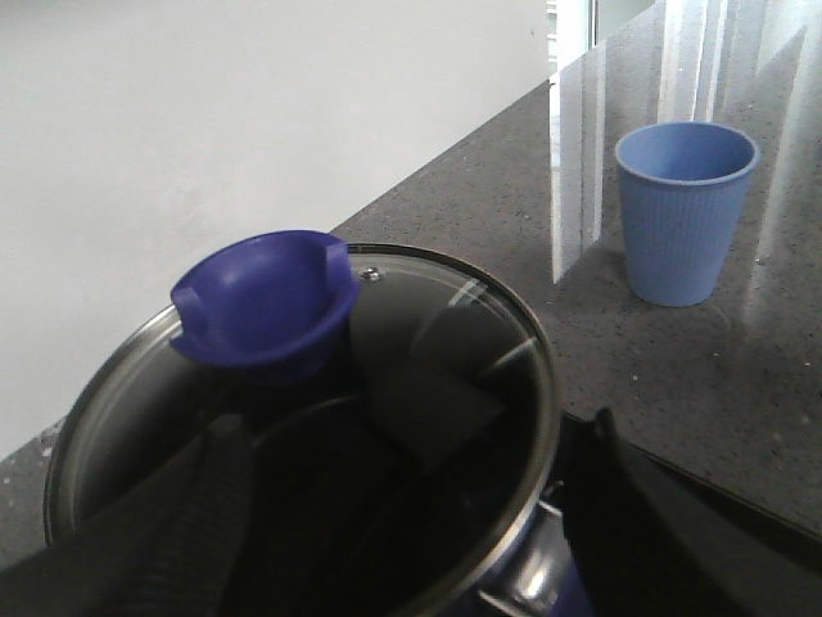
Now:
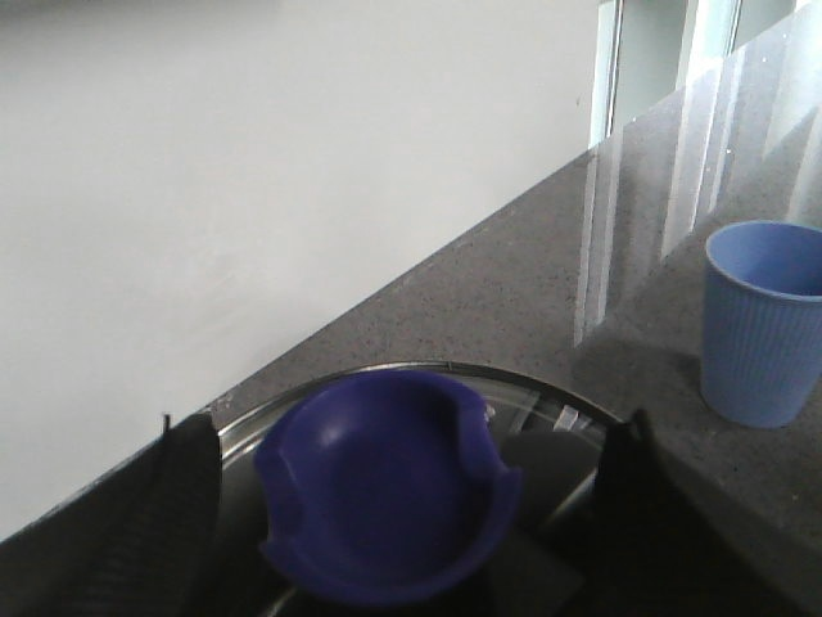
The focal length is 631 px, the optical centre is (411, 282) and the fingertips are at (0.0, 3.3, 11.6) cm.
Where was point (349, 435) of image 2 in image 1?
[246, 276]
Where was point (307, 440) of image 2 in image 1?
[212, 281]
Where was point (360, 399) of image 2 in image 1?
[255, 252]
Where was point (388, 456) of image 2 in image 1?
[274, 289]
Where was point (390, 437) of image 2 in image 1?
[277, 277]
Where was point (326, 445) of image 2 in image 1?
[227, 284]
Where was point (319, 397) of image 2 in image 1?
[223, 253]
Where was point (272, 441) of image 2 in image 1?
[185, 282]
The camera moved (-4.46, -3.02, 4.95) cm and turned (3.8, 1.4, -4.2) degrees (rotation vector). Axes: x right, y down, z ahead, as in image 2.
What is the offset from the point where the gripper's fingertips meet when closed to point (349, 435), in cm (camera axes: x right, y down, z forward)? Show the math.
Same point in image 1: (246, 276)
Lens distortion: small
Without the rotation = (246, 276) rotated by (-3.8, -1.4, 4.2) degrees = (229, 305)
Disparity in y = 305 − 435 = -130 px
Pixels from centre = 305 − 282 = 23 px
Depth = (focal length × move down − pixels from centre × move ahead) ÷ disparity = (631 × (-3.02) − 23 × 4.95) ÷ (-130) = (-1905.62 − 113.85) ÷ (-130) = -2019.47 ÷ (-130) = 15.5 cm
Right of the camera = (x − centre x) × depth ÷ focal length = (349 − 411) × 15.5 ÷ 631 = -1.5 cm
Down from the camera = (y − centre y) × depth ÷ focal length = (435 − 282) × 15.5 ÷ 631 = 3.8 cm
From the fingertips = (right, down, depth) − fingertips = (-1.5, 3.8, 15.5) − (0.0, 3.3, 11.6) = (-1.5, 0.5, 3.9) cm
Between the fingers? no
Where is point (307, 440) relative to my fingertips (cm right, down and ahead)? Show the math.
Same point in image 1: (212, 281)
Lens distortion: small
Without the rotation = (212, 281) rotated by (-3.8, -1.4, 4.2) degrees = (194, 308)
Disparity in y = 308 − 440 = -132 px
Pixels from centre = 308 − 282 = 26 px
Depth = (focal length × move down − pixels from centre × move ahead) ÷ disparity = (631 × (-3.02) − 26 × 4.95) ÷ (-132) = (-1905.62 − 128.7) ÷ (-132) = -2034.32 ÷ (-132) = 15.4 cm
Right of the camera = (x − centre x) × depth ÷ focal length = (307 − 411) × 15.4 ÷ 631 = -2.5 cm
Down from the camera = (y − centre y) × depth ÷ focal length = (440 − 282) × 15.4 ÷ 631 = 3.9 cm
From the fingertips = (right, down, depth) − fingertips = (-2.5, 3.9, 15.4) − (0.0, 3.3, 11.6) = (-2.5, 0.6, 3.8) cm
Between the fingers? no
